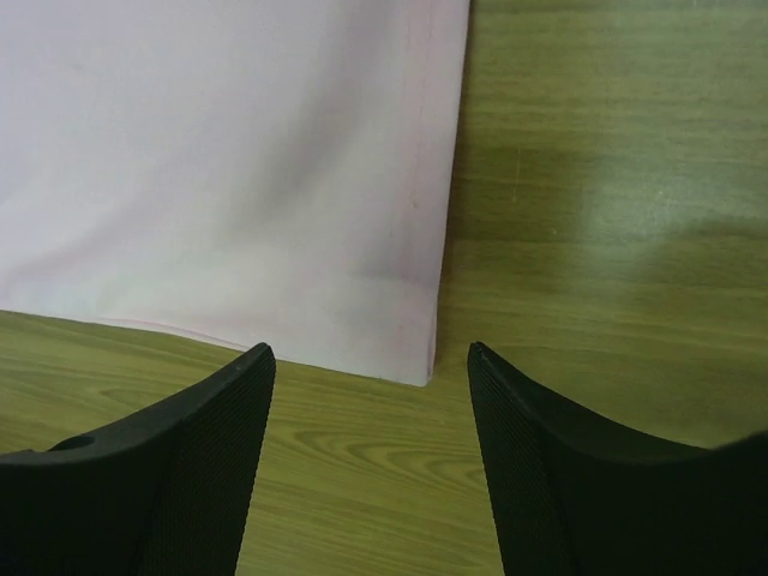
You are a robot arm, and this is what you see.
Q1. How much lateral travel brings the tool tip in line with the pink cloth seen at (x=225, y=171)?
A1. left by 0.055 metres

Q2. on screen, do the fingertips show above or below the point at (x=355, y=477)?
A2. above

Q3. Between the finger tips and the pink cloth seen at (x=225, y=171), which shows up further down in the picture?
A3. the finger tips

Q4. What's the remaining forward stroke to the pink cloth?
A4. 0.069 metres

